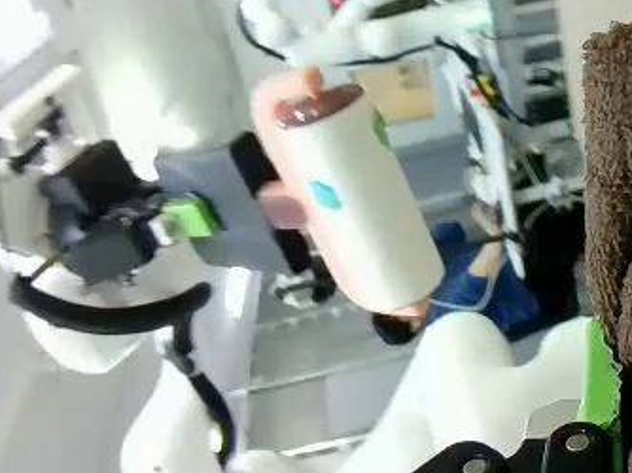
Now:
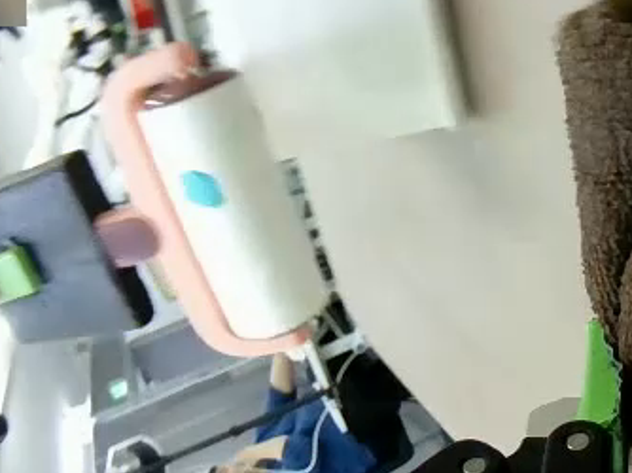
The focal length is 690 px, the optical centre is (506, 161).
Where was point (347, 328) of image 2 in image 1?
[543, 177]
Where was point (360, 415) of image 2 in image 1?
[538, 264]
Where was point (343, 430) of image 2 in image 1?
[519, 275]
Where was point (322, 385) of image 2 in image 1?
[509, 227]
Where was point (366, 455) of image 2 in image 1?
[532, 303]
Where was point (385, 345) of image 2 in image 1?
hidden
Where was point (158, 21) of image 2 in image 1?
out of view
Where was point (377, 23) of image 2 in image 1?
out of view
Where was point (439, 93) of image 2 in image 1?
out of view
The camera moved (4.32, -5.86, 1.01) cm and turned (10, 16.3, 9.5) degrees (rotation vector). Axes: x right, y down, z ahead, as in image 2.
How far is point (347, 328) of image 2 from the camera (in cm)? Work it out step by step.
Same point in image 1: (543, 177)
Lens distortion: too large to triangulate
Depth ≈ 231.3 cm
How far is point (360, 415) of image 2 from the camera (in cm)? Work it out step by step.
Same point in image 1: (538, 264)
Lens distortion: too large to triangulate
Depth ≈ 229.4 cm
